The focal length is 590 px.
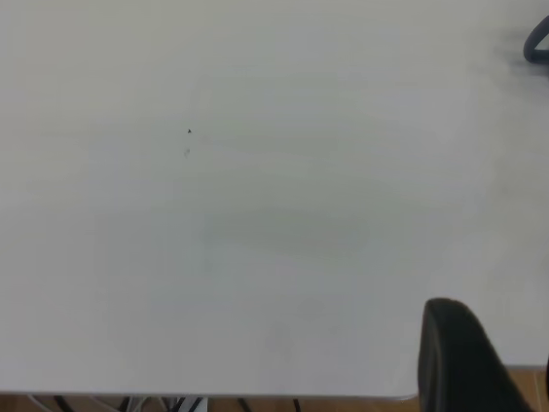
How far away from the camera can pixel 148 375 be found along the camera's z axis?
1.502ft

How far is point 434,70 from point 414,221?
0.545ft

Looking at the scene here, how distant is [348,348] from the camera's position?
0.46 meters

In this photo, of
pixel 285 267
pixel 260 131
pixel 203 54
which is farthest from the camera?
pixel 203 54

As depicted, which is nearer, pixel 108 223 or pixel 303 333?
pixel 303 333

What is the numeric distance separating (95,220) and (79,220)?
14mm

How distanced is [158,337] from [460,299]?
24.1 centimetres

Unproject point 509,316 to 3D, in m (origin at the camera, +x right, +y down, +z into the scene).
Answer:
(0.184, 0.086, 0.467)

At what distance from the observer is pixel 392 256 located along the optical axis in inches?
19.42

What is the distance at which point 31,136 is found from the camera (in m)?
0.56

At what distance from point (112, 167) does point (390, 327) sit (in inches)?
11.10

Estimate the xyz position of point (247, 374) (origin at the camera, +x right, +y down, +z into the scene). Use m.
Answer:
(-0.020, 0.128, 0.455)

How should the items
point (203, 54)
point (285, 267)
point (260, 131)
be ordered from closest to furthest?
point (285, 267)
point (260, 131)
point (203, 54)

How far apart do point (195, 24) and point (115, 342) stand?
0.33 metres

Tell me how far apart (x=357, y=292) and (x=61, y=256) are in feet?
0.81

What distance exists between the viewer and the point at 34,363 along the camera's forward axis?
46.6cm

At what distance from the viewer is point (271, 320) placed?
47.3 centimetres

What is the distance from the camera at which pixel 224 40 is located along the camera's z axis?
60.7 centimetres

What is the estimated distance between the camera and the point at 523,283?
1.570 feet

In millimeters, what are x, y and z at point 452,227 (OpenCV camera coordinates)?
(150, 18, 503)

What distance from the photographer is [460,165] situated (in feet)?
1.74

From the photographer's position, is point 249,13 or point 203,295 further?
point 249,13

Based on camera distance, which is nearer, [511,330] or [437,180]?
[511,330]
